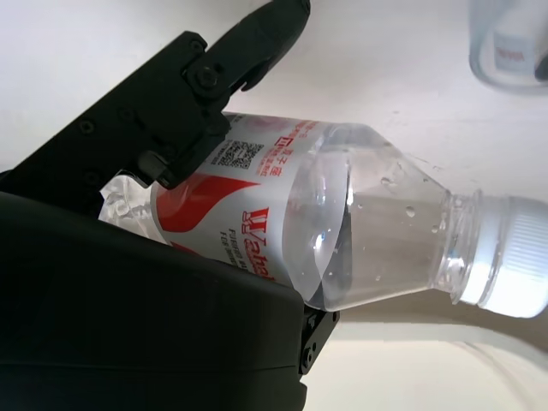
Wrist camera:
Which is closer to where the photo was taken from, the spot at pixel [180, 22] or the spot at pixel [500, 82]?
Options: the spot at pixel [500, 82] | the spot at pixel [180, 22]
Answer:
the spot at pixel [180, 22]
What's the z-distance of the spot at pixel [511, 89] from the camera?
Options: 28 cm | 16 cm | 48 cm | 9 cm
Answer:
28 cm
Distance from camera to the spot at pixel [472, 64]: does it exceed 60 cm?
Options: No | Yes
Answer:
No
